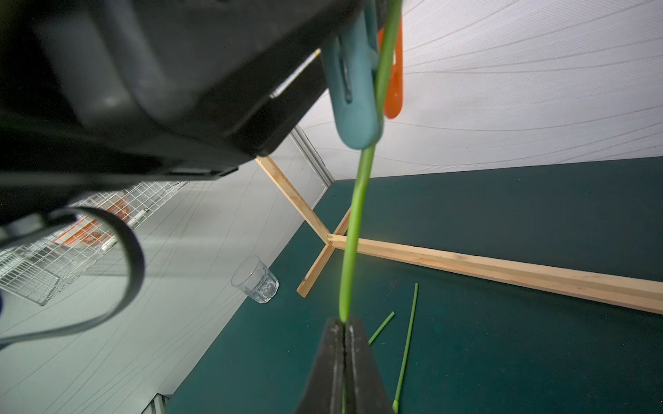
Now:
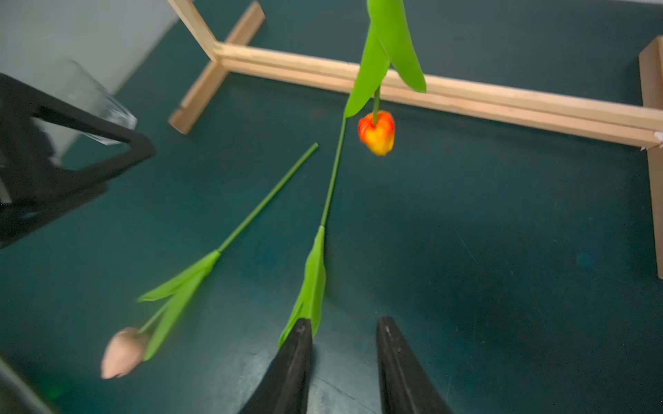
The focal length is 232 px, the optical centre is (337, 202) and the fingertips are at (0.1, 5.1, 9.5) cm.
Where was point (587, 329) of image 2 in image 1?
out of view
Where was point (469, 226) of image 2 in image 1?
out of view
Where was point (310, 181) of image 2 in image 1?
[388, 349]
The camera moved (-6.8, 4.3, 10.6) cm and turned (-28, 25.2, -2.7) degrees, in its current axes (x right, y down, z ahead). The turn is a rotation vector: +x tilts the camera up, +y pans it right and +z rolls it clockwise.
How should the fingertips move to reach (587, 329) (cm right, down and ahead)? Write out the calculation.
In image 1: out of view, so can't triangulate
Depth by eye ~ 21.0 cm
Right of the camera ~ 22.6 cm
Down from the camera ~ 10.8 cm
From the fingertips = (right, down, depth) - fingertips = (22.6, 10.8, 21.0) - (0.1, 5.1, 9.5) = (22.5, 5.7, 11.5) cm
Between the fingers? no
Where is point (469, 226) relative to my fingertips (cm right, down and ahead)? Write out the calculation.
In image 1: out of view, so can't triangulate
Depth by eye ~ 26.2 cm
Right of the camera = (x - centre x) * depth / focal length = (469 - 337) * 26.2 / 232 = 14.9 cm
Down from the camera = (y - centre y) * depth / focal length = (226 - 202) * 26.2 / 232 = 2.7 cm
From the fingertips = (right, down, depth) - fingertips = (14.9, 2.7, 26.2) - (0.1, 5.1, 9.5) = (14.8, -2.4, 16.7) cm
Between the fingers? no
